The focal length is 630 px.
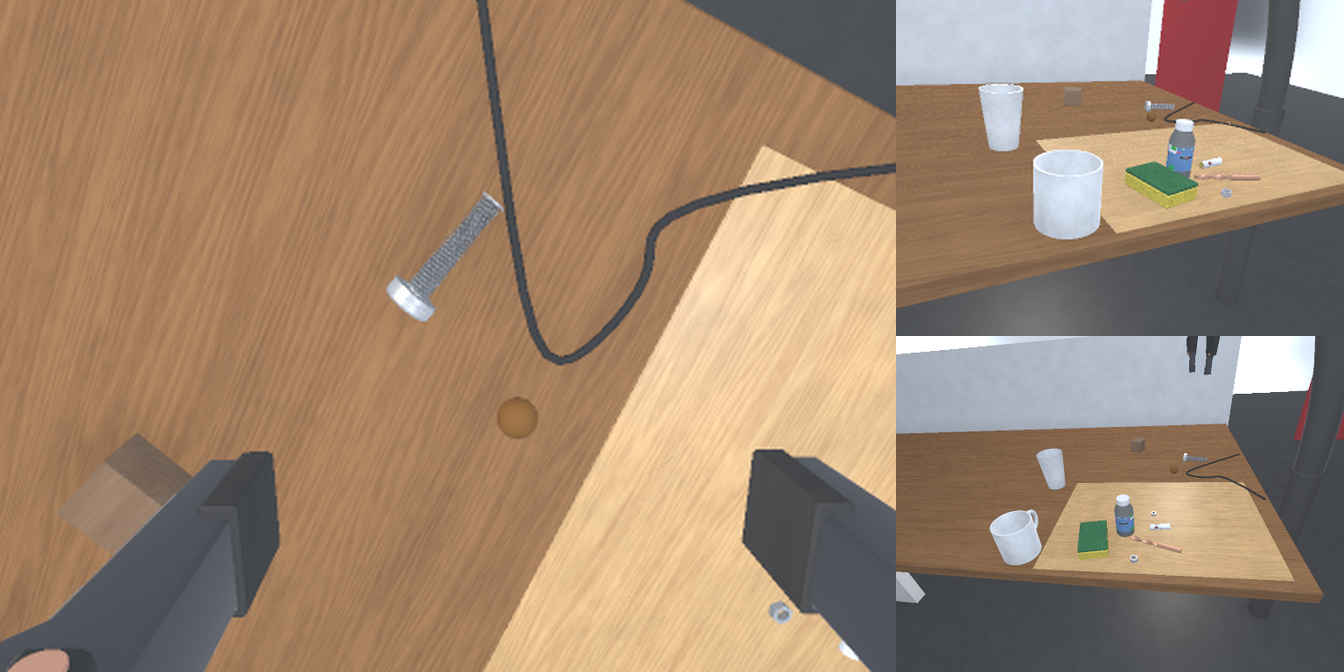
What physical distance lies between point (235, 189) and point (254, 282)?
54 mm

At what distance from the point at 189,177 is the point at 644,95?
0.27 meters

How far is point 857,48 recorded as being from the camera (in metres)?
1.02

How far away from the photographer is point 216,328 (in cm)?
38.9

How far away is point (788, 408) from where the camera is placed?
16.21 inches

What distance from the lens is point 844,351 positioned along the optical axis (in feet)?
1.33

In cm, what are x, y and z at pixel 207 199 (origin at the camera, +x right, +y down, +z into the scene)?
(-14.1, -8.0, 37.1)

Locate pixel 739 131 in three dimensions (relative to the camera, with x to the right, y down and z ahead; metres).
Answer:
(0.169, -0.119, 0.373)

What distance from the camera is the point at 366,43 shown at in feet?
1.17

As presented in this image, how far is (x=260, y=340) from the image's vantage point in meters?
0.39

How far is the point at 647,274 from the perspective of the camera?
38.4 centimetres

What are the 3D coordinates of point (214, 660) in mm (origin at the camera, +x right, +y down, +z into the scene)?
(-166, 231, 443)

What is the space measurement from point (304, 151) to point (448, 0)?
114 mm

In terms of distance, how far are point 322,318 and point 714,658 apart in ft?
1.22

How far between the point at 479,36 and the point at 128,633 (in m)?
0.36

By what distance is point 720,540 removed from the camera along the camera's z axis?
432 millimetres

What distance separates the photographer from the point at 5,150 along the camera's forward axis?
14.25 inches
